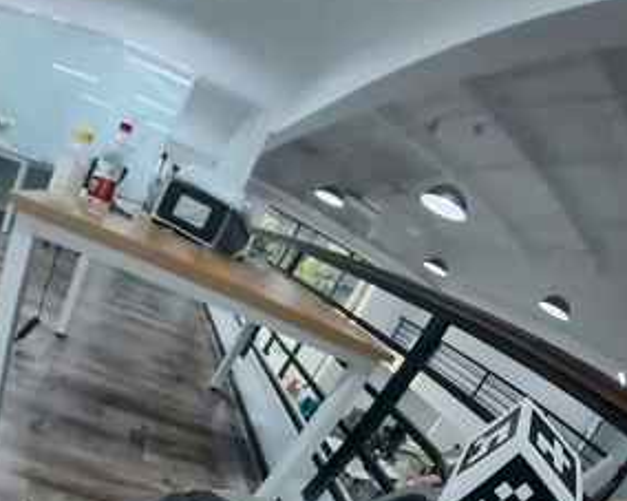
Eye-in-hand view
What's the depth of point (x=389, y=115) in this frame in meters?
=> about 5.12m
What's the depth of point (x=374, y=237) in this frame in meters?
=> about 7.33m
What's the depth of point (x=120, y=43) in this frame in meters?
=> about 3.31m
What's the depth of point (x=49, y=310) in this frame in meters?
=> about 1.49m
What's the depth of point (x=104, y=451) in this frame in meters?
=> about 0.84m
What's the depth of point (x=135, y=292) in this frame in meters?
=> about 2.62m
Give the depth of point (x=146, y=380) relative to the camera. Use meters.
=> about 1.43m
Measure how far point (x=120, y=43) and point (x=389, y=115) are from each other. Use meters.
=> about 3.70m
